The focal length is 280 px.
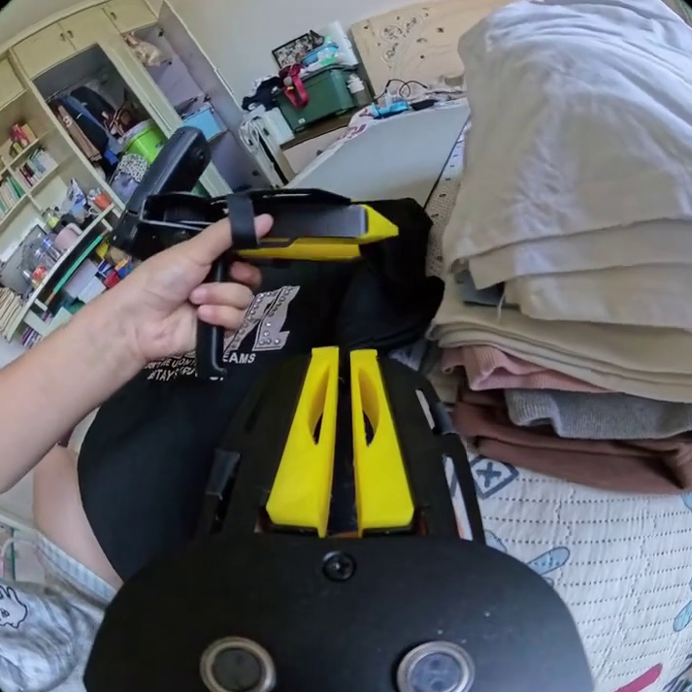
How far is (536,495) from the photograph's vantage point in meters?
0.180

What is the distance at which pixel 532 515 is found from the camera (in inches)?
6.77

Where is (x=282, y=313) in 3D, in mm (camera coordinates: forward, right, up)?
(420, -98, 50)

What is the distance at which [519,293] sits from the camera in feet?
0.548

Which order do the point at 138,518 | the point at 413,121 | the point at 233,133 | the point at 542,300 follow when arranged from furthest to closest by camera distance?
the point at 233,133
the point at 413,121
the point at 138,518
the point at 542,300

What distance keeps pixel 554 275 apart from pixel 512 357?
7.4cm

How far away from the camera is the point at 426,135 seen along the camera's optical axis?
0.803 meters

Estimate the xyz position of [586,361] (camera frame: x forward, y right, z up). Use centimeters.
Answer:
(15.2, 17.2, -0.9)

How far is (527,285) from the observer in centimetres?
15.8

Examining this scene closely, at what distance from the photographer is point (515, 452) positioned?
0.661ft

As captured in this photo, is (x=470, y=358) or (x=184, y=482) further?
(x=184, y=482)

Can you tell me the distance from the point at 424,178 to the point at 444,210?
181 millimetres

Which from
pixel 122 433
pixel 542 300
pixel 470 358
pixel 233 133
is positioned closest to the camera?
pixel 542 300

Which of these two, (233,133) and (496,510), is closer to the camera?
(496,510)

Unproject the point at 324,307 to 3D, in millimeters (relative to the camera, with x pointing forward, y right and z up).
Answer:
(385, -30, 55)

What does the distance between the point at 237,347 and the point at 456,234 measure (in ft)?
1.138

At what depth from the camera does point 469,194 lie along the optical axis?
20.5 cm

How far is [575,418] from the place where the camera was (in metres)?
0.177

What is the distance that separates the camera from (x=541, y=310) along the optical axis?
15.6 cm

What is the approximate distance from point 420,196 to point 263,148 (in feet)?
7.578

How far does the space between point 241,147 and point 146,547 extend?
389.1cm

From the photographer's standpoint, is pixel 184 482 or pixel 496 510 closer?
pixel 496 510

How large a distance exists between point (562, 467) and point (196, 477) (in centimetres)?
39.9
